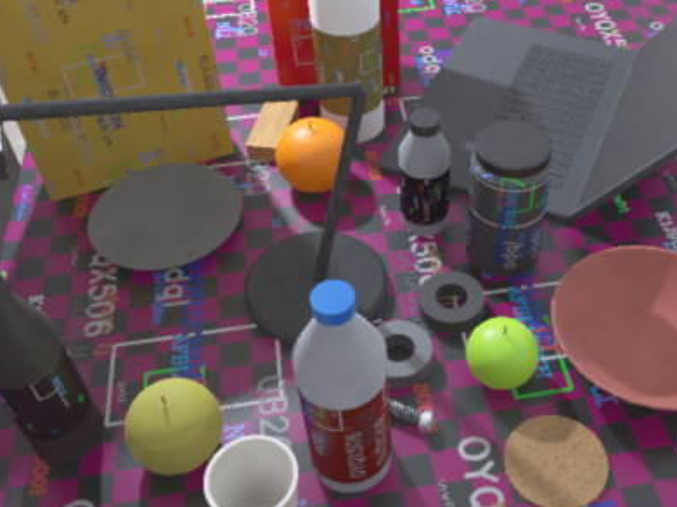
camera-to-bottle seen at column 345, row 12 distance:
85.9 centimeters
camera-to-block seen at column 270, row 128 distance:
98.6 centimeters
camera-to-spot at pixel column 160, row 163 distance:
96.7 centimeters
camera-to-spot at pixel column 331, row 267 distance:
83.4 centimeters
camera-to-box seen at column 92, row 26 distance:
82.6 centimeters
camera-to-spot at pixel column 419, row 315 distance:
80.6 centimeters
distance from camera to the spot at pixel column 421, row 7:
118.7 centimeters
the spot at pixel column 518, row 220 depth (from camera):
76.3 centimeters
